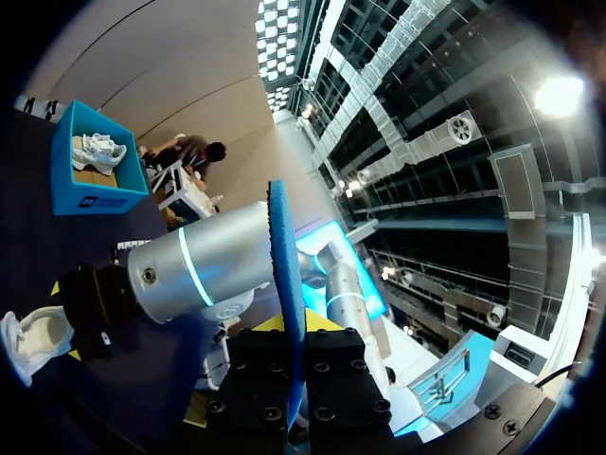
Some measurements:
Between the spot at (441, 130) and the spot at (324, 87), the more distant from the lens is the spot at (324, 87).
The range from the camera to the spot at (220, 95) is 5.7ft.
In the comparison between the spot at (440, 184) and the spot at (388, 358), the closer to the camera is the spot at (388, 358).
The distance between the lens and the spot at (401, 79) is 11.5ft.
The distance between the lens and the spot at (275, 93) is 21.0ft.
The spot at (401, 79) and the spot at (275, 93) are 15.9ft apart.
Going straight from the spot at (441, 130) to the spot at (388, 358) covers 14.5ft.
